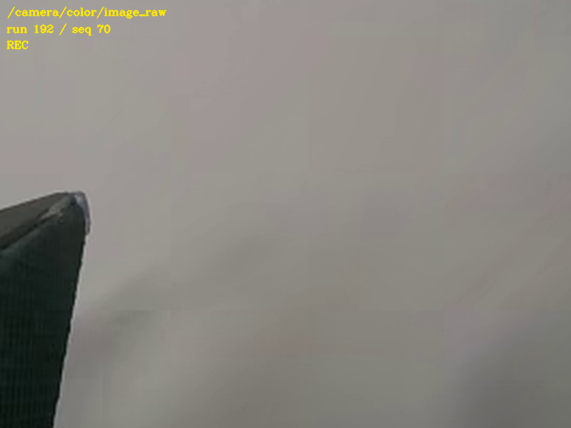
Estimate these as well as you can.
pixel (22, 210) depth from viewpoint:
9.5 cm
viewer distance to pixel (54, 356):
9.3 cm
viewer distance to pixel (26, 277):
8.3 cm
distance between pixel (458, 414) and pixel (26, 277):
7.9 cm
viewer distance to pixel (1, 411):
7.7 cm
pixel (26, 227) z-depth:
8.6 cm
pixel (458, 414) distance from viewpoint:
13.6 cm
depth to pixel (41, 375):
8.8 cm
